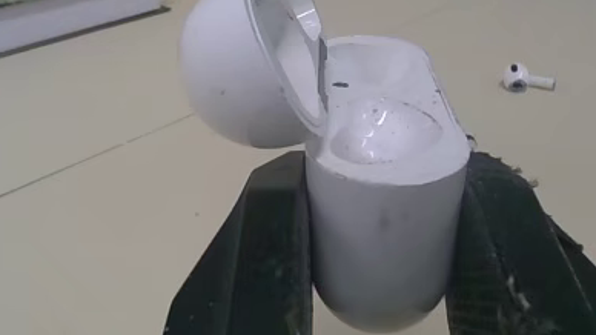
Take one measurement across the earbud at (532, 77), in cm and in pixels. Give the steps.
Real size ≈ 3.0 cm
Endpoints: (503, 77), (550, 77)
Size in pixels = 550 − 503 = 47 px
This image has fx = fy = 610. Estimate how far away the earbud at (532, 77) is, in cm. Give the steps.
Distance = focal length × real size / size in pixels = 610 × 3.0 / 47 = 38.9 cm
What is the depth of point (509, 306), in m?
0.06
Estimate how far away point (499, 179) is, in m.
0.08
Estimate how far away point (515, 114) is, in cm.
33.4
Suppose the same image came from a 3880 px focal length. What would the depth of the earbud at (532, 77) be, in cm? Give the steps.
Distance = focal length × real size / size in pixels = 3880 × 3.0 / 47 = 247.7 cm
